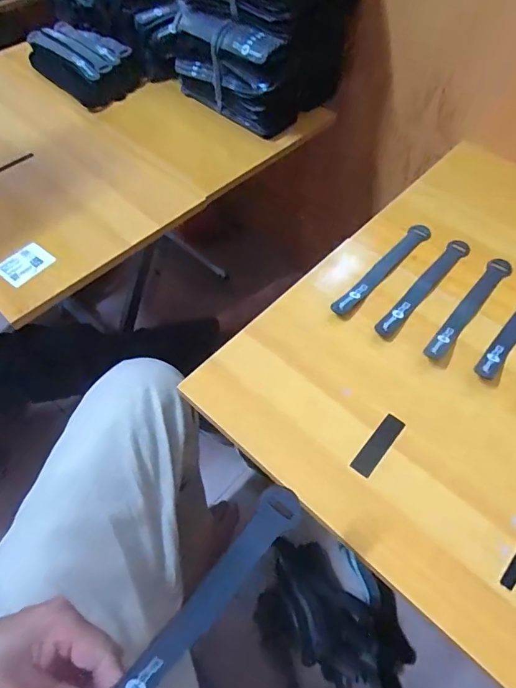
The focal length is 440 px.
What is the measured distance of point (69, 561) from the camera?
1.361 feet

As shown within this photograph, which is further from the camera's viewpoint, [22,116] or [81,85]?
[22,116]

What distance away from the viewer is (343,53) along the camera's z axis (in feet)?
2.260

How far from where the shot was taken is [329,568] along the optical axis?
2.619 feet

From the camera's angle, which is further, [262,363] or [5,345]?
[5,345]

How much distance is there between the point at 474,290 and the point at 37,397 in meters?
0.807

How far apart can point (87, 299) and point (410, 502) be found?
722mm

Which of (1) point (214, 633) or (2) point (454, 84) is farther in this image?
(1) point (214, 633)

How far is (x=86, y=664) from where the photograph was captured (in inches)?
11.36

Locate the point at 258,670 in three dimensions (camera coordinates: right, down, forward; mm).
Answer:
(2, 542, 728)

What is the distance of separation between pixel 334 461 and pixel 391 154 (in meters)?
0.601

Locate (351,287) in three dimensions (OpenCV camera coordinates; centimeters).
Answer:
(11.2, -6.8, 52.6)

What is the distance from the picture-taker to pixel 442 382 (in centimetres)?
45.8

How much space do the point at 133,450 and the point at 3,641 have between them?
0.198 meters

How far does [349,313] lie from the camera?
1.671 ft

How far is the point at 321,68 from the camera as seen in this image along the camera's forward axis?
67.6 cm

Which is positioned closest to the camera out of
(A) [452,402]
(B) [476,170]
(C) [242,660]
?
(A) [452,402]

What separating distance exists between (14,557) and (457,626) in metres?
0.401

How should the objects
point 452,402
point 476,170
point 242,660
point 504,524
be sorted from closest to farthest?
1. point 504,524
2. point 452,402
3. point 476,170
4. point 242,660

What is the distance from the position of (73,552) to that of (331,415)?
0.920 ft

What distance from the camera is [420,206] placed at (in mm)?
613

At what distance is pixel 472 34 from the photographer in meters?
0.619

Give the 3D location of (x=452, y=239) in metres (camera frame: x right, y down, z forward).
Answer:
(0.254, -0.137, 0.573)
